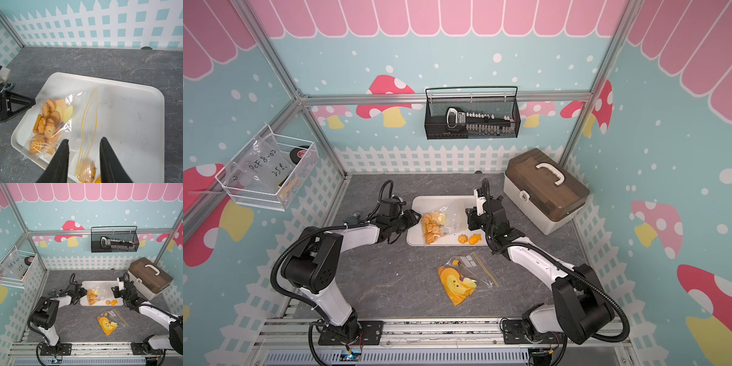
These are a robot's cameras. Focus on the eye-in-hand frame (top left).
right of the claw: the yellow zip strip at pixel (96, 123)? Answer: yes
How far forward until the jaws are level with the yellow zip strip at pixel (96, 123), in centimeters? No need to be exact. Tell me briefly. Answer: 15 centimeters from the fingertips.
